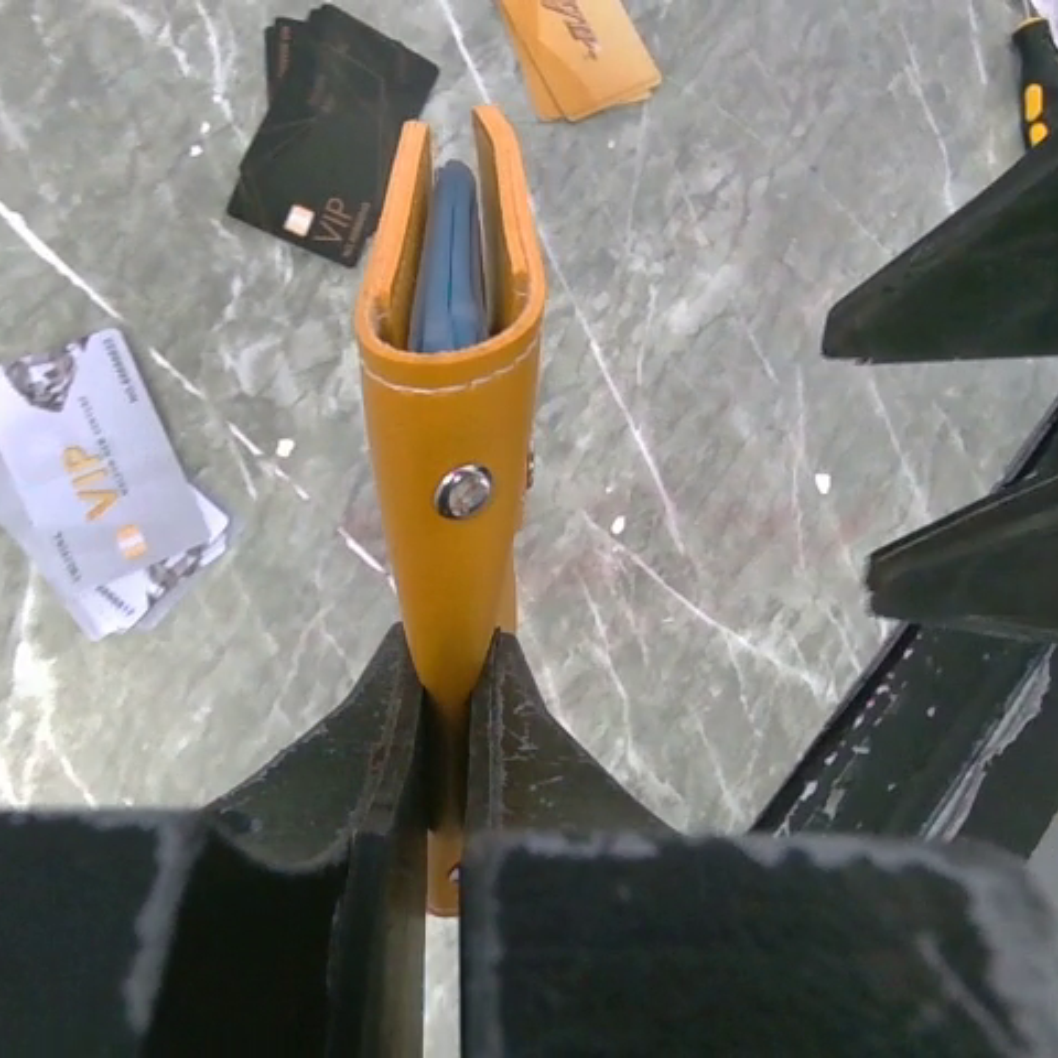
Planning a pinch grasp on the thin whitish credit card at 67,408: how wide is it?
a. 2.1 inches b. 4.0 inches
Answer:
a.
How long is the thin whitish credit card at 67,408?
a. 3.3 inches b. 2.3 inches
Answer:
a.
